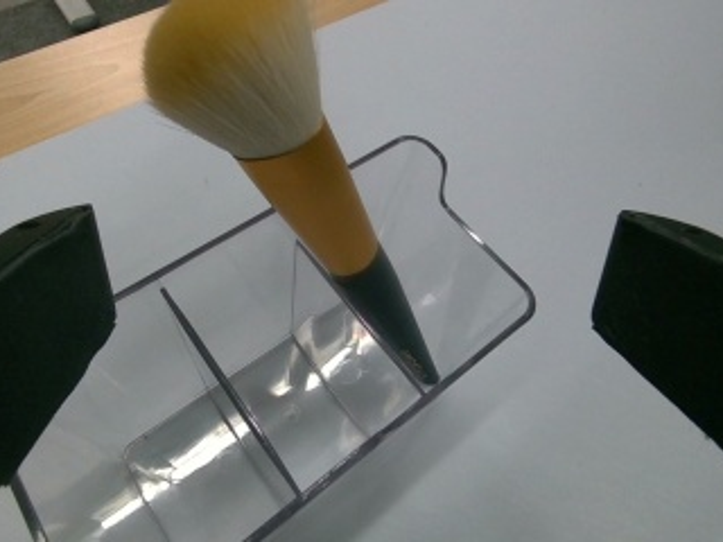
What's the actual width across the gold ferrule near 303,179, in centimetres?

1.8 centimetres

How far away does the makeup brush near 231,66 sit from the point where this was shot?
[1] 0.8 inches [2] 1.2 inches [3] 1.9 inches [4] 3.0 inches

4

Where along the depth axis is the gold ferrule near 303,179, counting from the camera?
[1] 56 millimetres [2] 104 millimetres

2

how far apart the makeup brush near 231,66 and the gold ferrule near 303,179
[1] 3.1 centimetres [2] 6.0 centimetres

1

